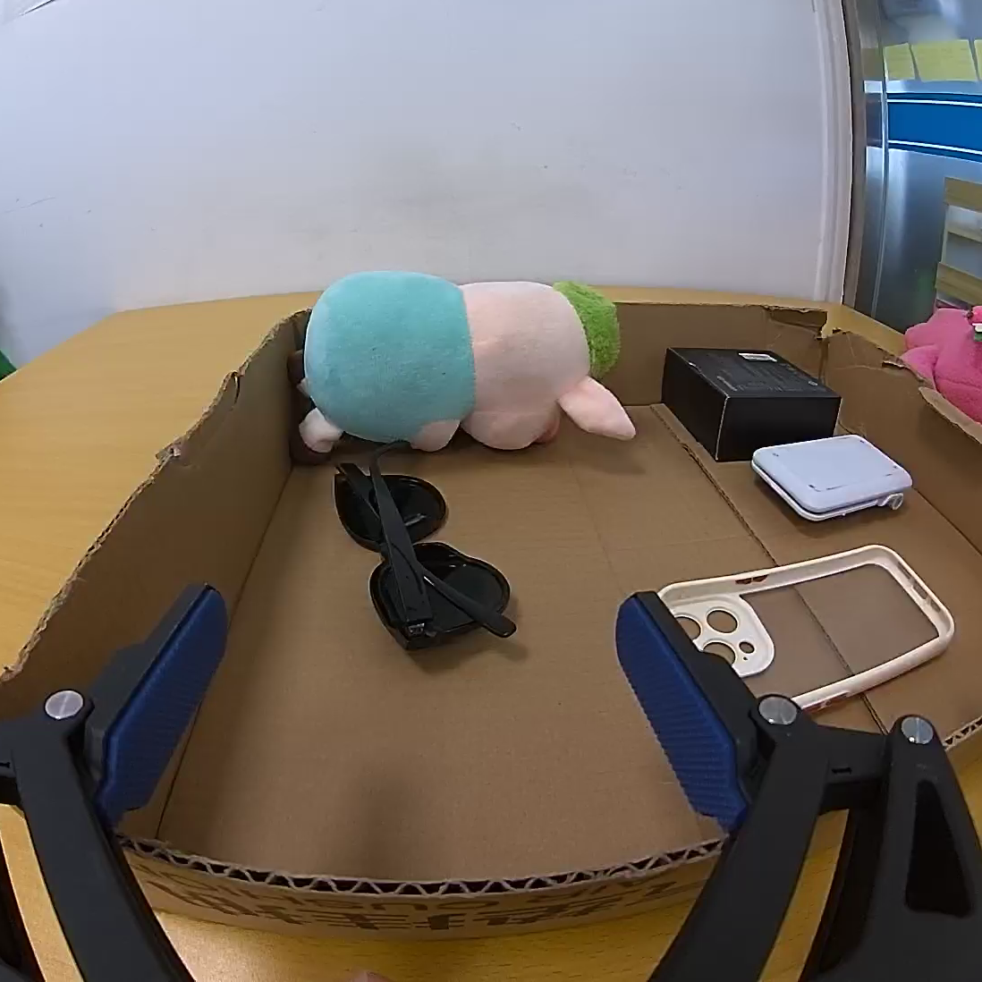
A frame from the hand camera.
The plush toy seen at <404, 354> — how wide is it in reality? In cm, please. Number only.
8
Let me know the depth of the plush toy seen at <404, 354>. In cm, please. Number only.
29
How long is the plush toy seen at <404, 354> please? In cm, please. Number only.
18
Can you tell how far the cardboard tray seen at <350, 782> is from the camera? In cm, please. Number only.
15
